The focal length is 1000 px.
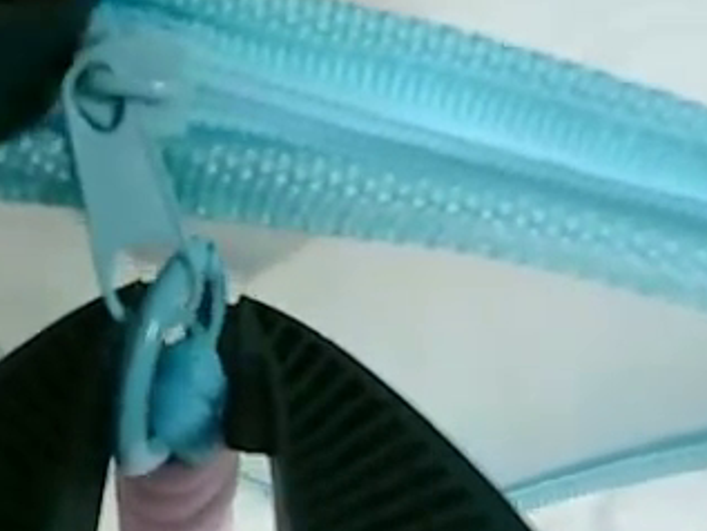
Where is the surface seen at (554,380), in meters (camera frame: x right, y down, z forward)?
(0.056, 0.032, 0.295)

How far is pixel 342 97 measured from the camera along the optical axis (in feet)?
0.503

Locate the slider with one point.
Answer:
(150, 65)

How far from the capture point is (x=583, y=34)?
0.304 m

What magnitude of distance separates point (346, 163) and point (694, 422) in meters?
0.181

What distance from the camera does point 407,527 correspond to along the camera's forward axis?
3.84 inches

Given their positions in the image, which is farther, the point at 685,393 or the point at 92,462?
the point at 685,393

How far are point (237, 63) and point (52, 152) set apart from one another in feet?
0.098

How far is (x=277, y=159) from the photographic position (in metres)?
0.154

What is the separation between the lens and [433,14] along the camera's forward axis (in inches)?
11.69

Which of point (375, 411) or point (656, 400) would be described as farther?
point (656, 400)

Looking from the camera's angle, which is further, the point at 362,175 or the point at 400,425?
the point at 362,175

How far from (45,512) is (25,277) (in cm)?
18.8

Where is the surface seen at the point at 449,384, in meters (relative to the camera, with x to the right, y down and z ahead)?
(0.026, 0.033, 0.290)

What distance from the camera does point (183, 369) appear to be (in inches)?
4.97

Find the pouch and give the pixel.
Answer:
(509, 168)

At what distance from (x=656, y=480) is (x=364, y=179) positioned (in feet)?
0.569

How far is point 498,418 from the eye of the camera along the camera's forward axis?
0.955 feet

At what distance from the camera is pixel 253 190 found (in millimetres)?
154
